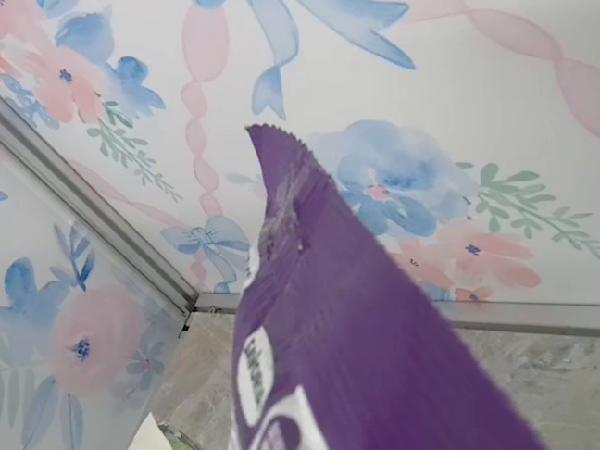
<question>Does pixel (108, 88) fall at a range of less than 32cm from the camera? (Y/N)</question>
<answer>N.</answer>
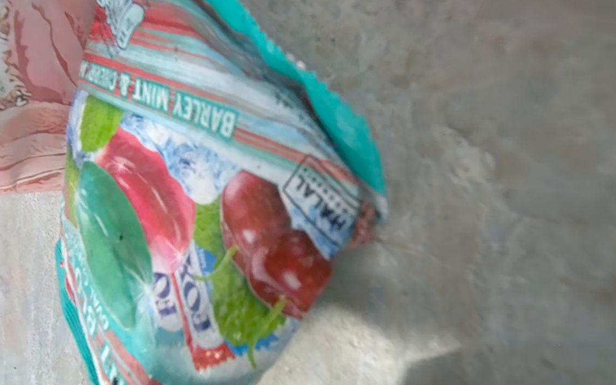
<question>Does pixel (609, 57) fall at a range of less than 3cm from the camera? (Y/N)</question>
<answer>N.</answer>
